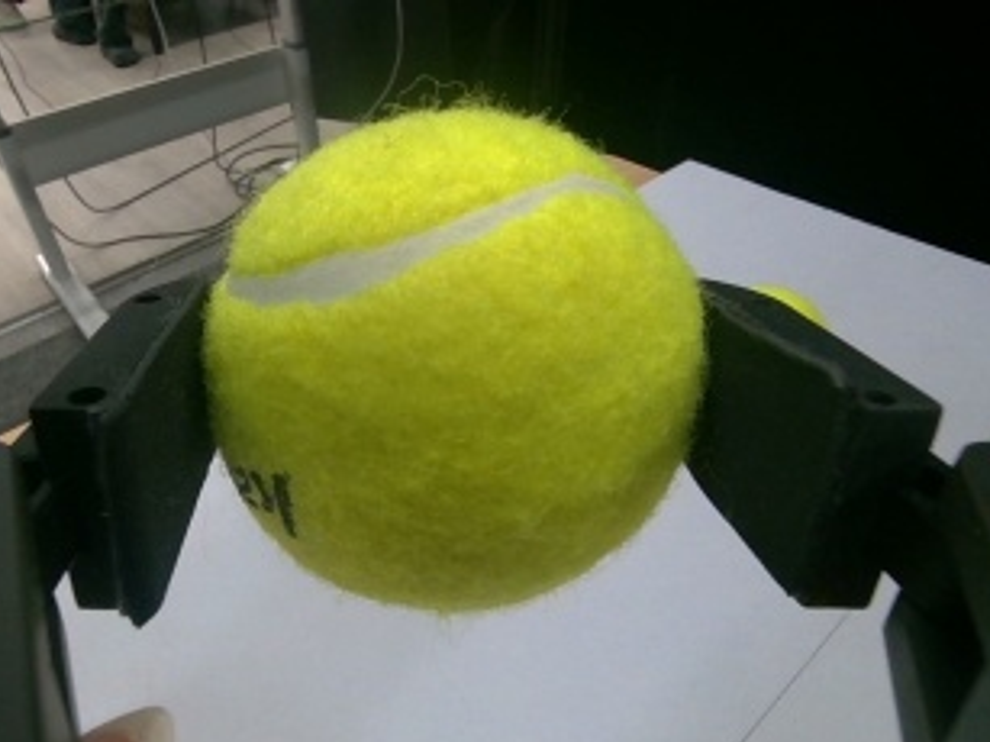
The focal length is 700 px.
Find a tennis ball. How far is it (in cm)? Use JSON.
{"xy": [453, 311], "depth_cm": 7.9}
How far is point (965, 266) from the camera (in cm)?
49.0
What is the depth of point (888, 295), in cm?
47.0
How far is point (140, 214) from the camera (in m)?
2.10
